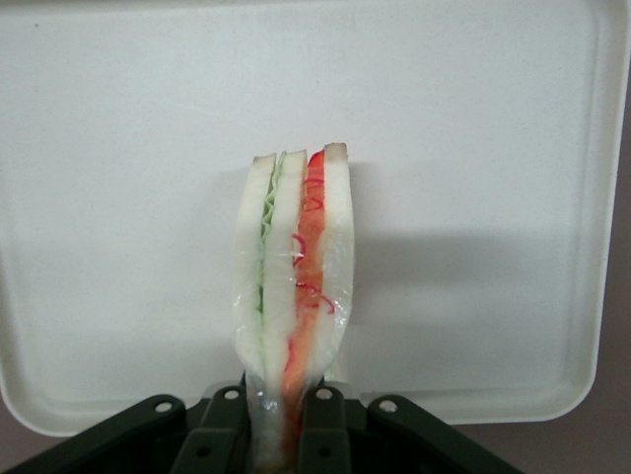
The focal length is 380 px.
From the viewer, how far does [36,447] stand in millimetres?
268

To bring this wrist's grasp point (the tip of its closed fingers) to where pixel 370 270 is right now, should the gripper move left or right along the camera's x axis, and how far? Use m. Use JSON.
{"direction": "right", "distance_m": 0.045}

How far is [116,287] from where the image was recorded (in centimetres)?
24.3

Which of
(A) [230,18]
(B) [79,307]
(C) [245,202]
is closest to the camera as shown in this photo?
(C) [245,202]

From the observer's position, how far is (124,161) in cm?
22.8

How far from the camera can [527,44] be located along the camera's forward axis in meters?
0.215

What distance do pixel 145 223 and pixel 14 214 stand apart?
8.1cm

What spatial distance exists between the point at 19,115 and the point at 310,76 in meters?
0.172

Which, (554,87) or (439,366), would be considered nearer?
(554,87)

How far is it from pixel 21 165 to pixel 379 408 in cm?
24.9

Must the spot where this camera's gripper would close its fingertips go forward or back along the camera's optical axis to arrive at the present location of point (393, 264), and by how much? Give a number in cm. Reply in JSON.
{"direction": "forward", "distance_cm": 7.5}

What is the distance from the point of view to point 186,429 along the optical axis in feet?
0.356

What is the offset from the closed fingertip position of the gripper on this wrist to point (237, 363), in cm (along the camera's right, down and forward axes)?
(-4.2, 2.8, 9.0)

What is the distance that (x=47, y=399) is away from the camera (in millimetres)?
258

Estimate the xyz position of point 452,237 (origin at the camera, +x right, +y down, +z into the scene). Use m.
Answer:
(0.082, -0.003, 0.235)

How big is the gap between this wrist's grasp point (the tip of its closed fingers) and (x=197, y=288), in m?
0.105

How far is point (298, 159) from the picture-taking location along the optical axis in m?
0.171

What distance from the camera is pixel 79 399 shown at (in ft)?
0.847

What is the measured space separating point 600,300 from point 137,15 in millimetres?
328

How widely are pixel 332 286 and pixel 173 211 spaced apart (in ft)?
0.470

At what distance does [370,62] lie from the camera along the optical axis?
21.7 centimetres

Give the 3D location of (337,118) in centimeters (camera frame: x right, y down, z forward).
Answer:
(1.1, -7.2, 22.3)

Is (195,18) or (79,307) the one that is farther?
(79,307)

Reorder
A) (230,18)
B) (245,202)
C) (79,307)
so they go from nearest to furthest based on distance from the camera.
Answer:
(245,202), (230,18), (79,307)

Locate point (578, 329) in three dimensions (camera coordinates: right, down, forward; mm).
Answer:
(168, 56, 246)

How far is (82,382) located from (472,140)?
11.62 inches

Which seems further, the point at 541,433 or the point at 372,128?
the point at 541,433
